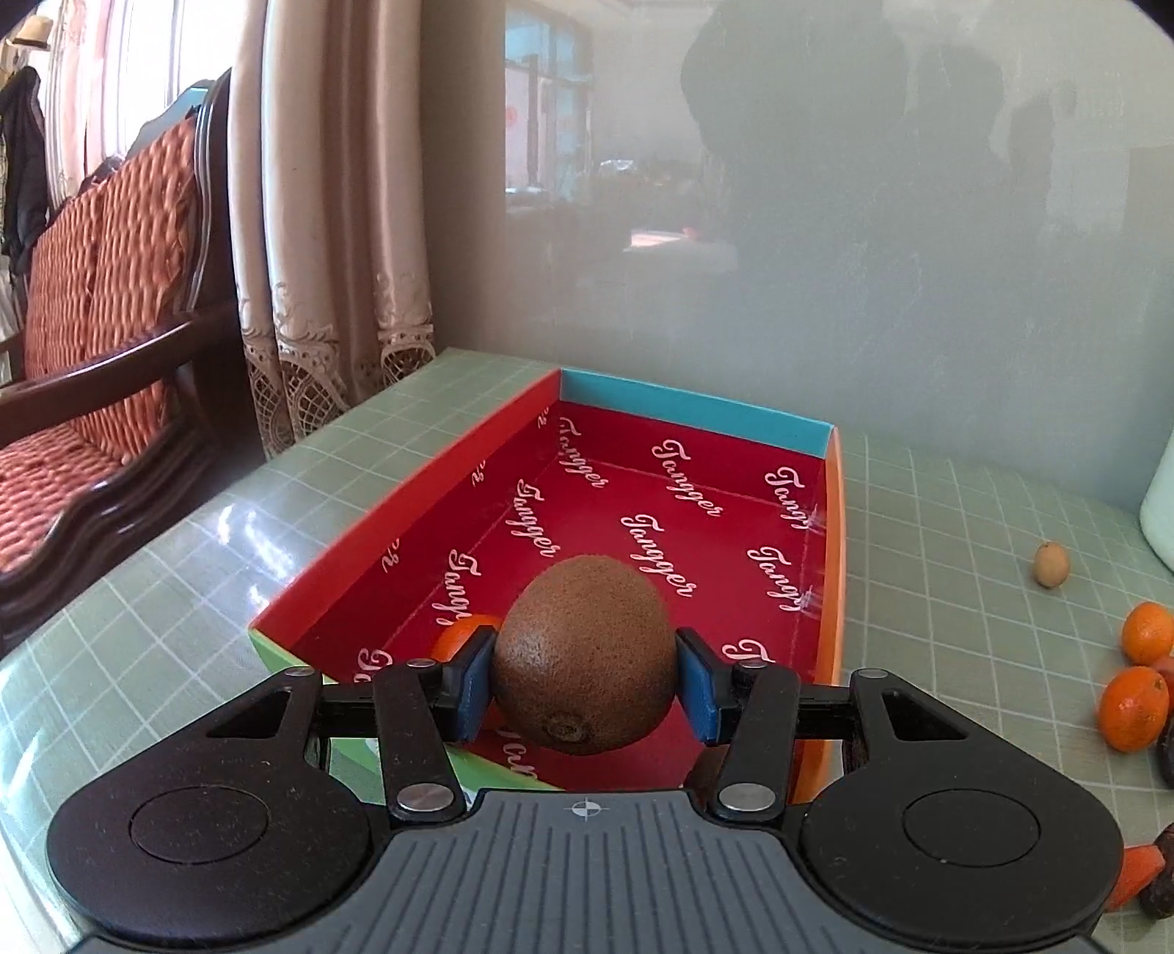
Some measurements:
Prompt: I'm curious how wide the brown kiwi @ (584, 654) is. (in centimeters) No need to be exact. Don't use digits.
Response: Four centimetres.

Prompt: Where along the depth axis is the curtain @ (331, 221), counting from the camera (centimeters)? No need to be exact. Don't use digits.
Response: Forty-four centimetres.

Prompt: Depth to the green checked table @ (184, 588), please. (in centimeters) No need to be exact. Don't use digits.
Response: Twenty-three centimetres.

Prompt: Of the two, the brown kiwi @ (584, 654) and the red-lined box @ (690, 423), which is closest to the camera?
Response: The brown kiwi.

